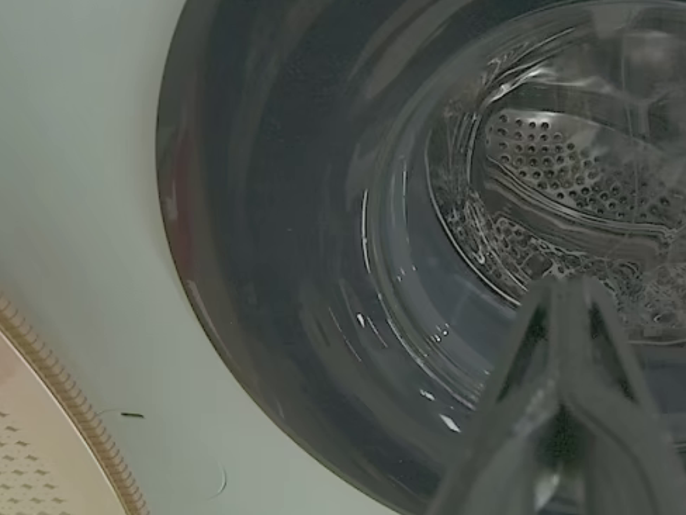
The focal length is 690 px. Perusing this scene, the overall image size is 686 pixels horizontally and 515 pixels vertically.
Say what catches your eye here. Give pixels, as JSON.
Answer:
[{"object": "white front-loading washing machine", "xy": [4, 64]}, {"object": "round glass door", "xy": [637, 162]}]

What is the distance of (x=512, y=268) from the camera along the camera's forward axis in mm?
448

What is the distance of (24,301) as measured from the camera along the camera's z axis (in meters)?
0.530

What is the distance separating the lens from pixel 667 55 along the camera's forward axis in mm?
317

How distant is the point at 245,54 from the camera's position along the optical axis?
34.9cm

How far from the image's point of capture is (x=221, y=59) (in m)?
0.354

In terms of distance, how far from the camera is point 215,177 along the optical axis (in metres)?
0.387
